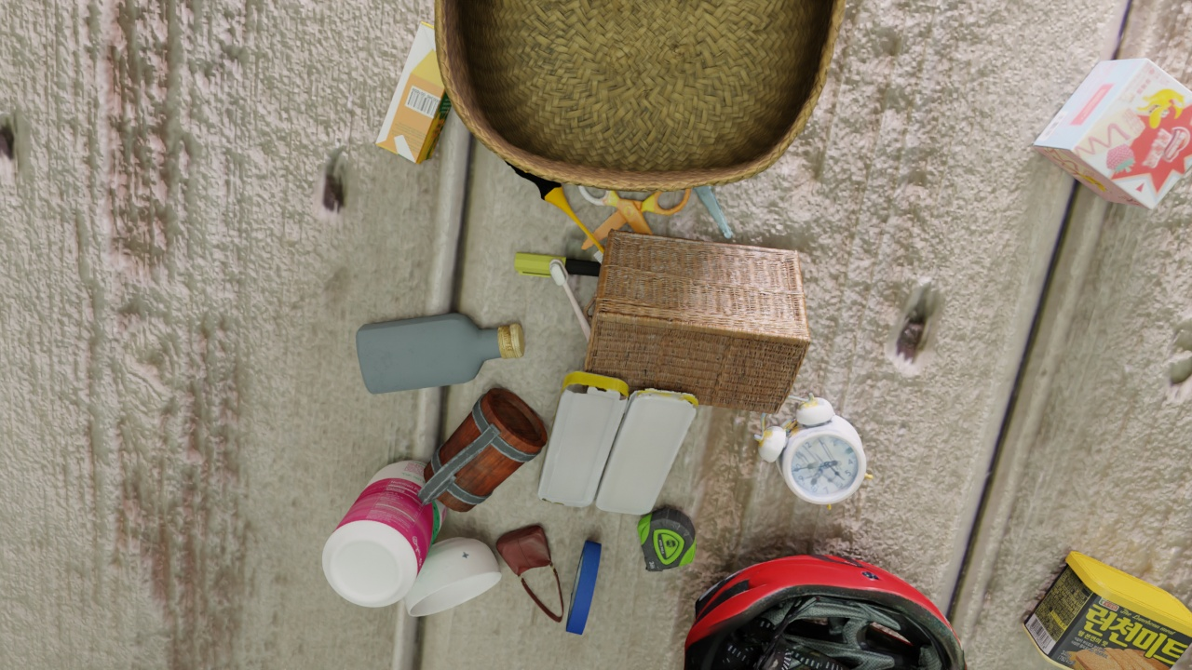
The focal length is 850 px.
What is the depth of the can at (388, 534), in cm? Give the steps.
Edge pixels: (425, 464), (335, 591)
True span ≈ 15.5 cm
Apparent span = sqrt((425 - 335)^2 + (591 - 464)^2) = 156 px
Depth = focal length * true span / apparent span = 850 * 15.5 / 156 = 84.5 cm
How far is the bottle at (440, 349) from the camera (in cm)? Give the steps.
Edge pixels: (358, 360), (525, 340)
True span ≈ 16.8 cm
Apparent span = sqrt((525 - 358)^2 + (360 - 340)^2) = 168 px
Depth = focal length * true span / apparent span = 850 * 16.8 / 168 = 85.0 cm
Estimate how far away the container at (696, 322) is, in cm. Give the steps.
Edge pixels: (591, 313), (809, 341)
True span ≈ 20.1 cm
Apparent span = sqrt((809 - 591)^2 + (341 - 313)^2) = 220 px
Depth = focal length * true span / apparent span = 850 * 20.1 / 220 = 77.7 cm
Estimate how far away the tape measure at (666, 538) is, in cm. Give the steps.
Edge pixels: (665, 505), (665, 570)
True span ≈ 6.8 cm
Apparent span = 570 - 505 = 65 px
Depth = focal length * true span / apparent span = 850 * 6.8 / 65 = 88.9 cm
